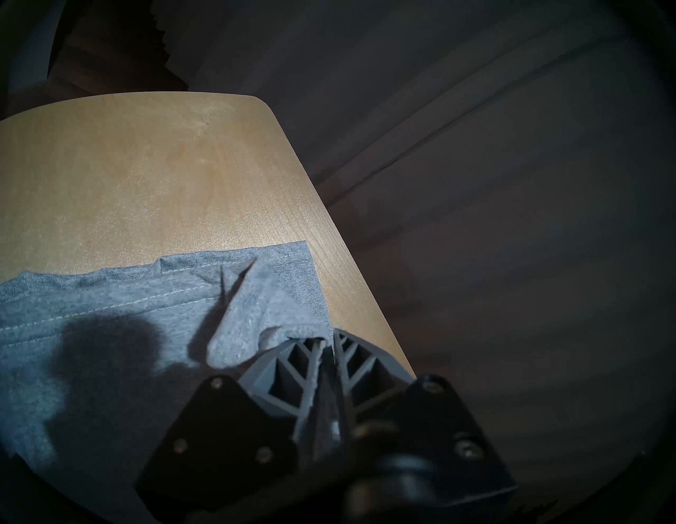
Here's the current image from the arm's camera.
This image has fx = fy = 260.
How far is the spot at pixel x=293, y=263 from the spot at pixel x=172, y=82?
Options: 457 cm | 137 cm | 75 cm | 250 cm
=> 137 cm
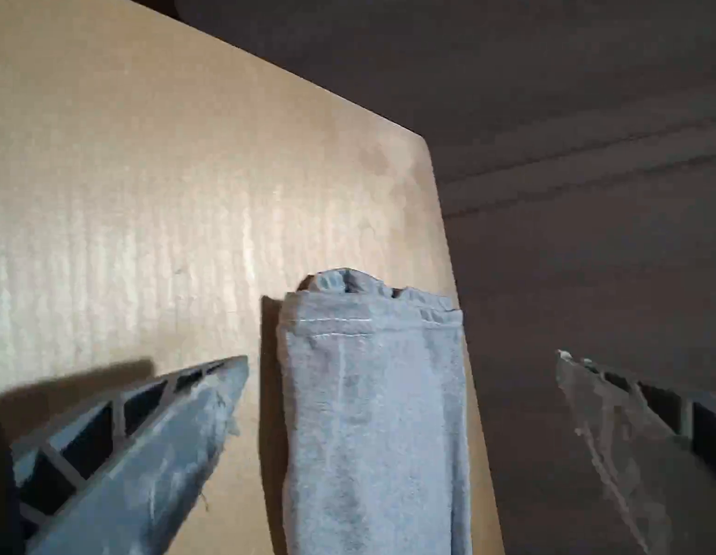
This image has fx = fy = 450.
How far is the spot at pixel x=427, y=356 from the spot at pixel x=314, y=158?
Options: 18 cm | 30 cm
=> 18 cm
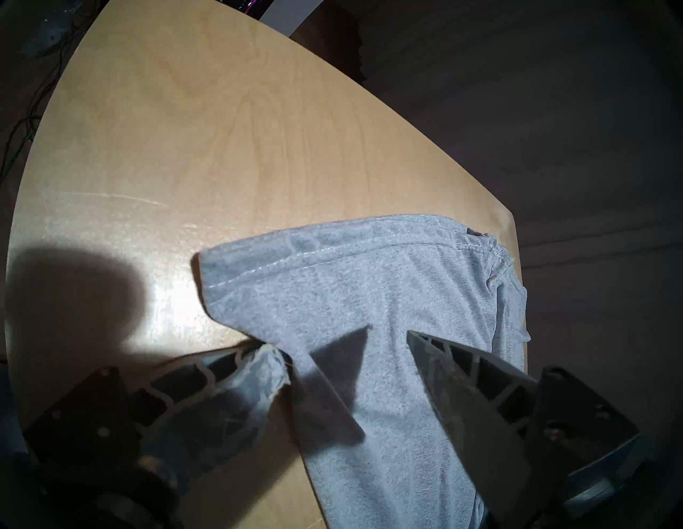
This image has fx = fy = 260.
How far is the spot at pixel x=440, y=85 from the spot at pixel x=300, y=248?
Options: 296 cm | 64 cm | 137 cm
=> 137 cm
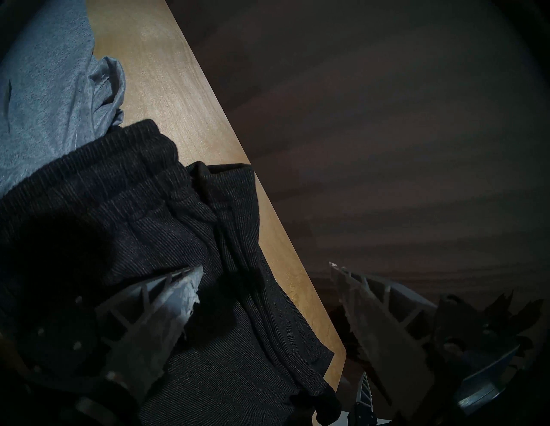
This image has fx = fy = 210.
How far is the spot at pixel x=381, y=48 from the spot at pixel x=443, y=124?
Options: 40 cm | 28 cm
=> 28 cm
